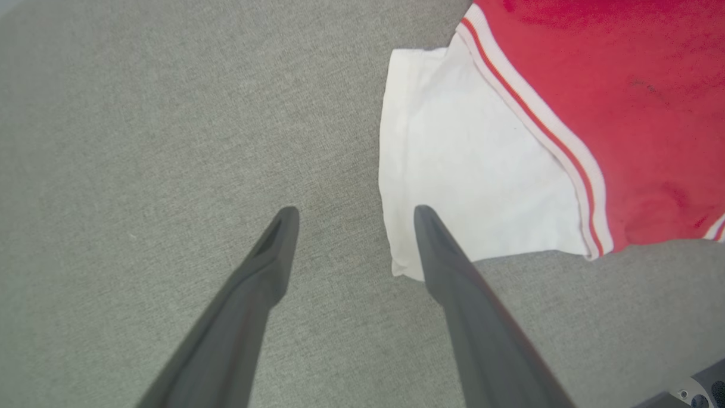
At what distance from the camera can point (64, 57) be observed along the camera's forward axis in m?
0.228

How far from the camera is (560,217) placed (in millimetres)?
171

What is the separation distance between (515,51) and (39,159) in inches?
14.05

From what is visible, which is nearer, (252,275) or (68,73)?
(252,275)

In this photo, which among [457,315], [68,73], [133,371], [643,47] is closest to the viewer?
[457,315]

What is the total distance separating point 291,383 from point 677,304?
25.0cm

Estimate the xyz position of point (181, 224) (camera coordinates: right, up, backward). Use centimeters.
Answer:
(-12.0, -1.3, -19.5)

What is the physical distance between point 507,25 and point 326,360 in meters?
0.238

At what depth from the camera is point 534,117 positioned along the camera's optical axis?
17.2 cm

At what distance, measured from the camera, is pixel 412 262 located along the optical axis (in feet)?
0.580

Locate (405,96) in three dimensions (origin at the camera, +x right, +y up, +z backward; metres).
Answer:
(0.027, 0.068, -0.182)

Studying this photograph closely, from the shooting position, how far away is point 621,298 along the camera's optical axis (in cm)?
17.5

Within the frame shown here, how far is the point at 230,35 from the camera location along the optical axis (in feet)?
0.674

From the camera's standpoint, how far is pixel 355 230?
0.183 meters

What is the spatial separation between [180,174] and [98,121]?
8.6cm

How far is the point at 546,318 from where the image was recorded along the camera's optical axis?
0.581ft

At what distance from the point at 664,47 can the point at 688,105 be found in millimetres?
39

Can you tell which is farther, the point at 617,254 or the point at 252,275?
the point at 617,254

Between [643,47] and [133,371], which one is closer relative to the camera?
[643,47]

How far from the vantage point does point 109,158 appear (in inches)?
8.14

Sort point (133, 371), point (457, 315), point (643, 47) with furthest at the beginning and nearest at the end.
point (133, 371) → point (643, 47) → point (457, 315)

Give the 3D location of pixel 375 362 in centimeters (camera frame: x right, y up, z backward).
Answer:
(0.8, -9.8, -18.2)

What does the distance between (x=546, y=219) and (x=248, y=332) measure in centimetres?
17.2
